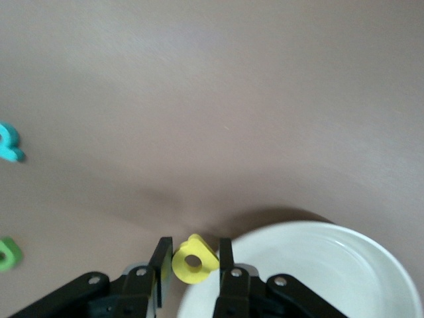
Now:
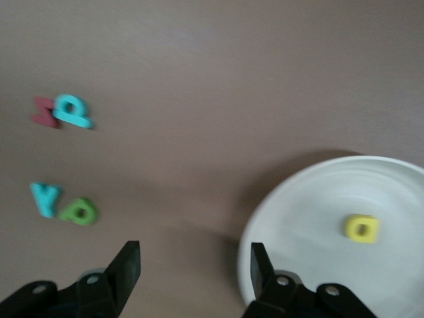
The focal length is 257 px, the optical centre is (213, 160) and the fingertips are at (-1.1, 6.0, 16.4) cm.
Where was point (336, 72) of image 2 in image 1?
[296, 127]
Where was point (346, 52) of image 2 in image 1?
[308, 107]
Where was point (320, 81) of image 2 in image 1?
[279, 134]
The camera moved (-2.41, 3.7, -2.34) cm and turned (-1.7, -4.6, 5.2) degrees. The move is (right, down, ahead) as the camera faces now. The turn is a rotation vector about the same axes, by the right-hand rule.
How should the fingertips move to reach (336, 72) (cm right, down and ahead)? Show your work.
Same point in image 1: (296, 127)
Lens distortion: small
Corrected for the turn = (296, 127) rotated by (1.7, 4.6, -5.2) degrees = (316, 110)
Parallax in y = 110 - 72 = 38 px
Pixels from centre = 110 - 160 = -50 px
Depth = (focal length × move down - pixels from centre × move ahead) / parallax = (257 × 3.7 - (-50) × (-2.34)) / 38 = (950.9 - 117) / 38 = 833.9 / 38 = 21.9 cm
Right of the camera = (x - centre x) × depth / focal length = (336 - 213) × 21.9 / 257 = 10.5 cm
Down from the camera = (y - centre y) × depth / focal length = (72 - 160) × 21.9 / 257 = -7.5 cm
From the fingertips = (right, down, depth) - fingertips = (10.5, -7.5, 21.9) - (-1.1, 6.0, 16.4) = (11.6, -13.5, 5.5) cm
Would closing now pinch that exact spot? no
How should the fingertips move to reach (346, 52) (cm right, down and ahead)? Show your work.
Same point in image 1: (308, 107)
Lens distortion: small
Corrected for the turn = (308, 107) rotated by (1.7, 4.6, -5.2) degrees = (327, 87)
Parallax in y = 87 - 52 = 35 px
Pixels from centre = 87 - 160 = -73 px
Depth = (focal length × move down - pixels from centre × move ahead) / parallax = (257 × 3.7 - (-73) × (-2.34)) / 35 = (950.9 - 170.82) / 35 = 780.08 / 35 = 22.3 cm
Right of the camera ≈ 11.7 cm
Down from the camera ≈ -9.5 cm
From the fingertips = (right, down, depth) - fingertips = (11.7, -9.5, 22.3) - (-1.1, 6.0, 16.4) = (12.8, -15.5, 5.9) cm
Would closing now pinch that exact spot? no
